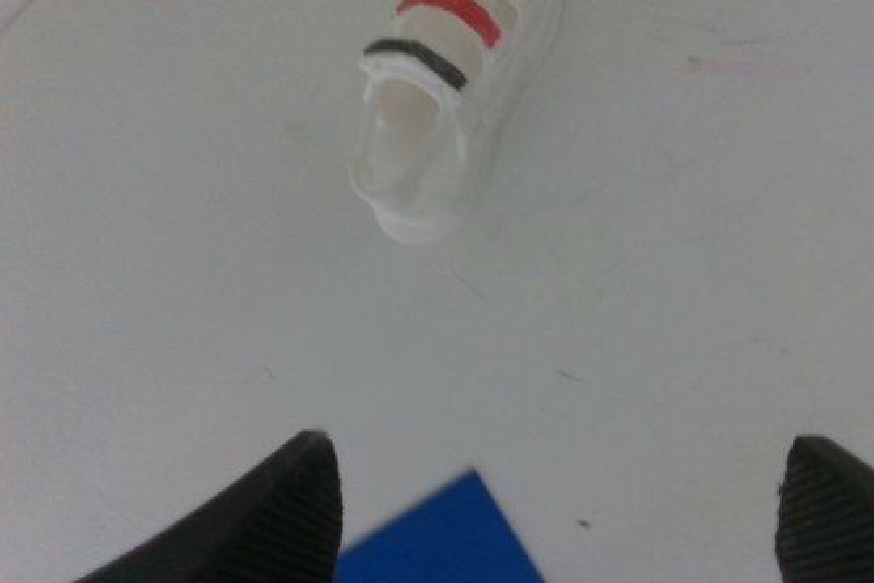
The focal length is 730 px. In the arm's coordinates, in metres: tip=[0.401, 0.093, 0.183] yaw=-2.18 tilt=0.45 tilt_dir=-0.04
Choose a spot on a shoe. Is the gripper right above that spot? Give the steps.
Shoe: at (439, 97)
Going straight down, the gripper lands at: (645, 386)
Gap right in the image ≈ -0.067 m
Gap up in the image ≈ 0.105 m
Image right, in the arm's axes = (cos(yaw), sin(yaw)) = (cos(-2.18), sin(-2.18)) = (-0.572, -0.820)
Image up, in the arm's axes = (-sin(yaw), cos(yaw)) = (0.820, -0.572)
Move = gap right × image right + gap up × image up = -0.067 × (-0.572, -0.820) + 0.105 × (0.820, -0.572) = (0.124, -0.005) m
Goal = tip + move = (0.401, 0.093) + (0.124, -0.005) = (0.525, 0.088) m
Distance to move = √(0.124² + (-0.005)²) = 0.124 m
Lined up (within 0.02 m)? 0.124 ≥ 0.02, so no
